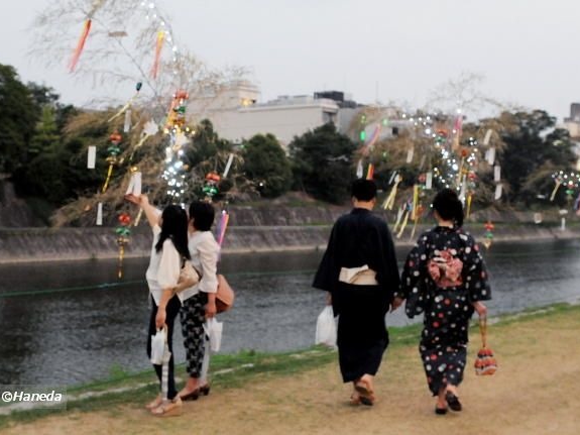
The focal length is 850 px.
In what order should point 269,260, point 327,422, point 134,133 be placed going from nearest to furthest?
1. point 327,422
2. point 134,133
3. point 269,260

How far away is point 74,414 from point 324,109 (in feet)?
194

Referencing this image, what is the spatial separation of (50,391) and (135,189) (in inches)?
91.7

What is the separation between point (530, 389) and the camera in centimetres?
636

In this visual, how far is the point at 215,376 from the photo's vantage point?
6.97m

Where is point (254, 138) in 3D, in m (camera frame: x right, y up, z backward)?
(-1.89, 4.22, -45.49)

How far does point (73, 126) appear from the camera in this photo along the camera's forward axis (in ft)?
85.7

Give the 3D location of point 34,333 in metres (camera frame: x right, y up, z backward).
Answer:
(-4.16, -1.89, -13.81)

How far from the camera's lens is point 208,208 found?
6.04 metres

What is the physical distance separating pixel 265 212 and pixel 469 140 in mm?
25085

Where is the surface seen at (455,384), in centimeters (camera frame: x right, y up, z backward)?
(109, -110, -561)

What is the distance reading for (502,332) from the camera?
372 inches

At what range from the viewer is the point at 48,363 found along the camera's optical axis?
11280 mm

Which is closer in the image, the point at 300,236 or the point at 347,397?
the point at 347,397

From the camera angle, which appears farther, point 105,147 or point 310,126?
point 310,126

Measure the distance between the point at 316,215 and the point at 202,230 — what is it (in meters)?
40.8

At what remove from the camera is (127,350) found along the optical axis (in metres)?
12.2

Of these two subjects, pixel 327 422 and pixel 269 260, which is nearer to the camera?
pixel 327 422

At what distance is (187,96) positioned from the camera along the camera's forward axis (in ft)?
33.0

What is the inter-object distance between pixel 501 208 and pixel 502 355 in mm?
40505

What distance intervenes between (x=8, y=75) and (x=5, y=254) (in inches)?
360

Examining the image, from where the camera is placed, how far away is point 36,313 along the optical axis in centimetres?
1613

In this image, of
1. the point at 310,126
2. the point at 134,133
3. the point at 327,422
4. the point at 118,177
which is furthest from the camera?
the point at 310,126
